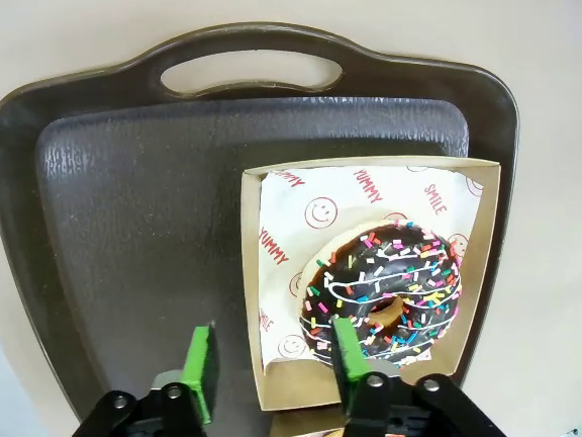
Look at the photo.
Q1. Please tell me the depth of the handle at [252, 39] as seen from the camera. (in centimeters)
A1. 14.0 centimeters

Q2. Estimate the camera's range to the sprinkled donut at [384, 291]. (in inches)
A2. 6.9 inches

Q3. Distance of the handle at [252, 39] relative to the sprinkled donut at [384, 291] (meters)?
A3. 0.132 meters

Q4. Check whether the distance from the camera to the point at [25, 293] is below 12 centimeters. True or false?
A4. False

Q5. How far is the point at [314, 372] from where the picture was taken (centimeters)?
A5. 21.8 centimeters

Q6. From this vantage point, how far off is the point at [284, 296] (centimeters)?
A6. 19.5 centimeters

